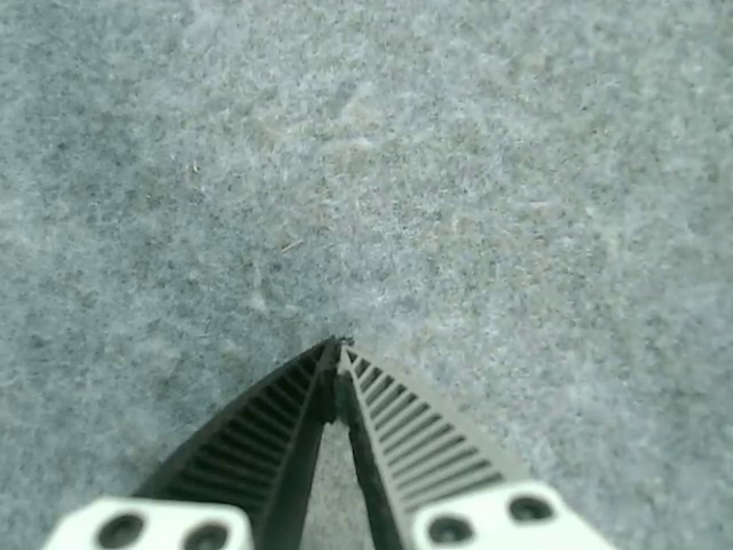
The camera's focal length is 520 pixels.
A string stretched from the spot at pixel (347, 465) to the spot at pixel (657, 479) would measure 0.08 meters.
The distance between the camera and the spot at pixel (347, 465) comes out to 0.13 meters.
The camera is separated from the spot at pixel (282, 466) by 0.09 meters.
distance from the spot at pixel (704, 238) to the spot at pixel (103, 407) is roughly 0.16 meters
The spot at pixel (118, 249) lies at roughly 0.14 meters from the camera.
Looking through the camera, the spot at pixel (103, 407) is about 0.13 meters away.
